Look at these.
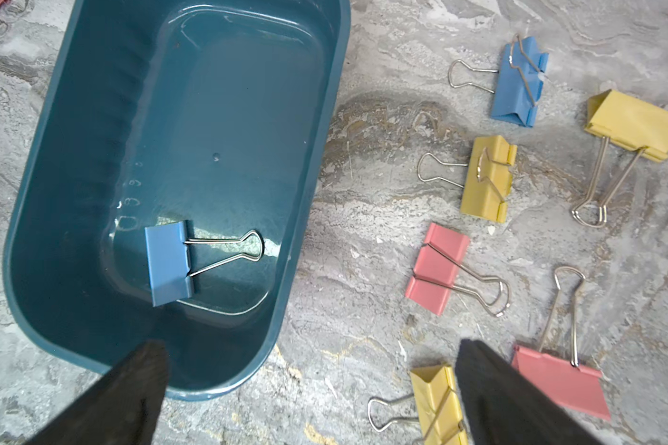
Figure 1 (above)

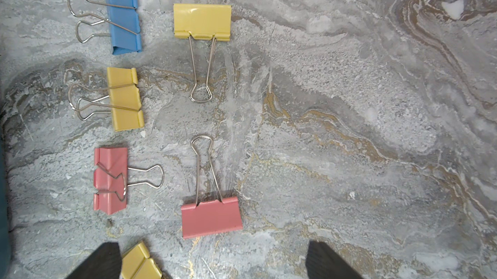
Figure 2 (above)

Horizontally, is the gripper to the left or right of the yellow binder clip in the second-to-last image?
Left
